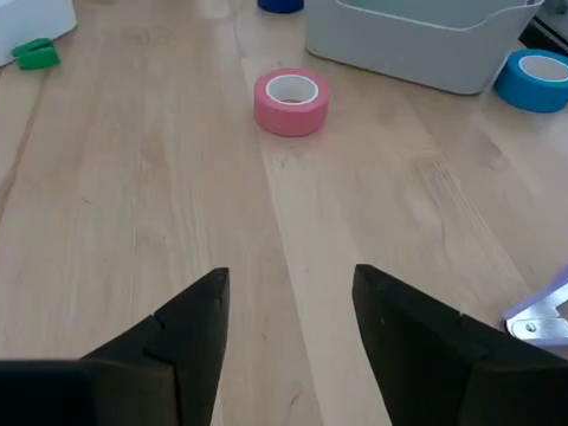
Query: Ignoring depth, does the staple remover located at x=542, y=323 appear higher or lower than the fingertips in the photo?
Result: Lower.
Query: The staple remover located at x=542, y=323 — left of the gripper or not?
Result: No.
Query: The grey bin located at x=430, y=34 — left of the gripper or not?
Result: No.
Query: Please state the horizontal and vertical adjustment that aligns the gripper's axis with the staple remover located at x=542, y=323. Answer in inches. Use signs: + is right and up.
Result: 5.6, -2.7
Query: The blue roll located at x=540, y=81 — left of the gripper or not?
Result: No.
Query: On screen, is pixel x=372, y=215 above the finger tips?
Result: Yes.
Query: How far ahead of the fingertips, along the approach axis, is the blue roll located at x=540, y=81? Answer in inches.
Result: 9.5
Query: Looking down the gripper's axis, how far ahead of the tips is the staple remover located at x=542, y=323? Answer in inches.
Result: 2.8
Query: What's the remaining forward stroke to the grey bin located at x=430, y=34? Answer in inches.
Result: 9.9
